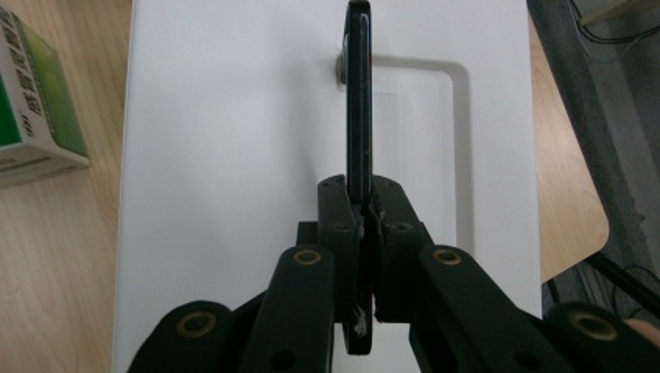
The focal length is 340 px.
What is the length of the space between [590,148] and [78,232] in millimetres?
1480

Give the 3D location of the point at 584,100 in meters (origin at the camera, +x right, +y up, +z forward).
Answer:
(0.923, 0.315, 1.208)

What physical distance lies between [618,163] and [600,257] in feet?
1.264

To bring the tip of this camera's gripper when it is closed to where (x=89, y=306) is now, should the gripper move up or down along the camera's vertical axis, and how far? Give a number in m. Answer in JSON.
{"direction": "down", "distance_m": 0.072}

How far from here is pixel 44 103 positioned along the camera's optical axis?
191 mm

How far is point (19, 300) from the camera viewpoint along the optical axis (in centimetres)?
21.5

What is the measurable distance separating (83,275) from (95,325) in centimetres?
3.4

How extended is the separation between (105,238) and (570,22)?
5.157 feet

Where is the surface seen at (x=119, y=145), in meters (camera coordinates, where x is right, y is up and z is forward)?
(-0.148, 0.030, 0.237)

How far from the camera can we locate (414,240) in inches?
3.06

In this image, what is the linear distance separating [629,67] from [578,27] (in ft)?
0.889

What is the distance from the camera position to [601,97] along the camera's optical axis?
4.040ft

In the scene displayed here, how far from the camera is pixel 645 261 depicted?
1222 millimetres

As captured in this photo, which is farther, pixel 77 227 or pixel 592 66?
pixel 592 66

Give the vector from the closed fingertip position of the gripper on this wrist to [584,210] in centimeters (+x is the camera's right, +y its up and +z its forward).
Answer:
(25.3, -1.6, 23.0)

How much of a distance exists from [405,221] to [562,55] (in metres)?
1.468

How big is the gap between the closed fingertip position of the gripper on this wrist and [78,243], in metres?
0.212

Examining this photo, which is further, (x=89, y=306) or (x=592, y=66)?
(x=592, y=66)

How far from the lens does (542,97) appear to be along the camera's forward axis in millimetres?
341

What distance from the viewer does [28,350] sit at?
8.43 inches

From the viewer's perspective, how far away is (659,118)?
51.16 inches

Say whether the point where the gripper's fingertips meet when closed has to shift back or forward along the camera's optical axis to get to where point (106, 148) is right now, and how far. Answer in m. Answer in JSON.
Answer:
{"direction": "forward", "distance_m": 0.123}

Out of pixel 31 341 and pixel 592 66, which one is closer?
pixel 31 341

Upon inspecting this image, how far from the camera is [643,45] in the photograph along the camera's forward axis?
4.296 ft

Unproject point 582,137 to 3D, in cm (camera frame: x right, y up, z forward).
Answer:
(90.5, 17.7, 119.1)

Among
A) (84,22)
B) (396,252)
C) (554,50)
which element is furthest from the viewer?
(554,50)

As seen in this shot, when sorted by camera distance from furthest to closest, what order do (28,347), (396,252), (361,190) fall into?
(28,347), (361,190), (396,252)
